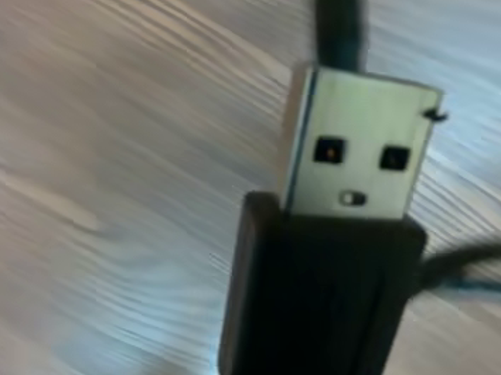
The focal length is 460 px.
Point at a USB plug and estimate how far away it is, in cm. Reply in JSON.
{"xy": [360, 116], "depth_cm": 7.0}
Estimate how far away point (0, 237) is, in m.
0.347
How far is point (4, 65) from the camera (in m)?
0.318
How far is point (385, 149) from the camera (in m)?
0.072
